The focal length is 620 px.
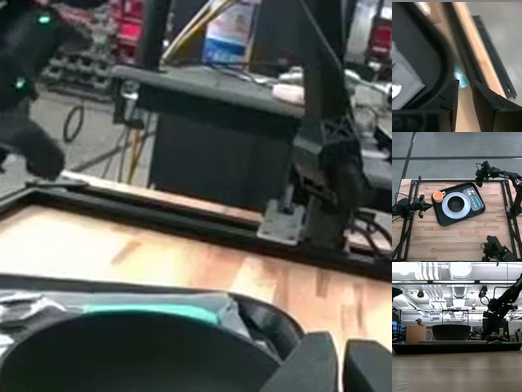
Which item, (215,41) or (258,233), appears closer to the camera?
(258,233)

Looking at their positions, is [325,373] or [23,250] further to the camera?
[23,250]

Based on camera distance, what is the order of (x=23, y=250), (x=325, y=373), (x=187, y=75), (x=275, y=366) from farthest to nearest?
(x=187, y=75) → (x=23, y=250) → (x=275, y=366) → (x=325, y=373)

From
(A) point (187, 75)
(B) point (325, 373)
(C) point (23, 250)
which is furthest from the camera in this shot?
(A) point (187, 75)

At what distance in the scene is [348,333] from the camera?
1.865ft

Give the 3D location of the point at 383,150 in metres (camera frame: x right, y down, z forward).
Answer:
(0.330, -0.079, 1.068)

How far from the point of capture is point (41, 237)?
2.275 feet

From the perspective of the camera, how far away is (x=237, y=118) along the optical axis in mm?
1091

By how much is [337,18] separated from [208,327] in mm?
424

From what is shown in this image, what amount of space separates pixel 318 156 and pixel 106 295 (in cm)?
30.8

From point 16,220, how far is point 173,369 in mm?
409

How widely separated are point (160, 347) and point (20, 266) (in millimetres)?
274

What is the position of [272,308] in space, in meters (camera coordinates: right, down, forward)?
(0.069, 0.101, 0.549)

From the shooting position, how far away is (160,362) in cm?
38.1

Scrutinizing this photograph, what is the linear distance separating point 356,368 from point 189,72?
1.192 meters

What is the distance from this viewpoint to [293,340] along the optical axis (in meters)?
0.510

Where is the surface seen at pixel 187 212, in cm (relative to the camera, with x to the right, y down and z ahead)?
(-0.8, 2.2, 79.8)

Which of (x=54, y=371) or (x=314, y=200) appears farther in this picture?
(x=314, y=200)

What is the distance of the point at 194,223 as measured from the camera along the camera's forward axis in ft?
2.517

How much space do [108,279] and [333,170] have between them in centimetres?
29.1

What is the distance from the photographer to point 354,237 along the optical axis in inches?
30.28

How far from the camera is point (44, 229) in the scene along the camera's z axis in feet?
2.367

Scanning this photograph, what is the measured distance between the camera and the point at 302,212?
0.797 m
